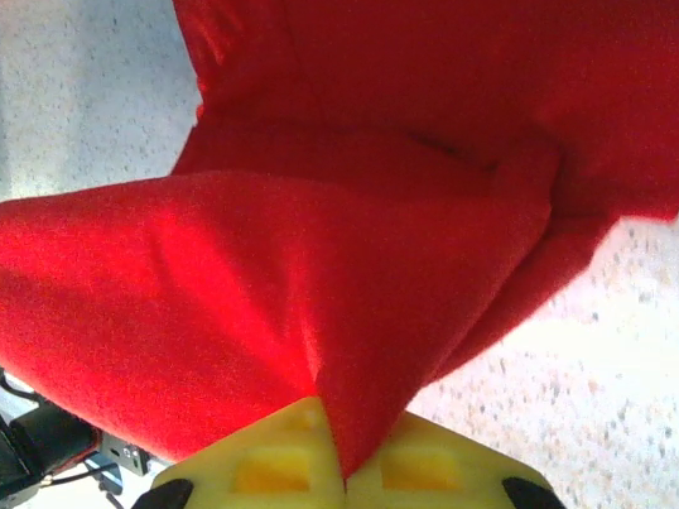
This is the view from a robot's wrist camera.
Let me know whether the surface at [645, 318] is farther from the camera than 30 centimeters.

Nope

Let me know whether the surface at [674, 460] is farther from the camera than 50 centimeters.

Nope

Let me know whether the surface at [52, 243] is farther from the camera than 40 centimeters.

Nope

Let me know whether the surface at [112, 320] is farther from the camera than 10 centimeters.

Yep

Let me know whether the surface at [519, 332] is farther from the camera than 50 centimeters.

Nope

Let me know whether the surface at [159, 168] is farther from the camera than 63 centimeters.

Nope

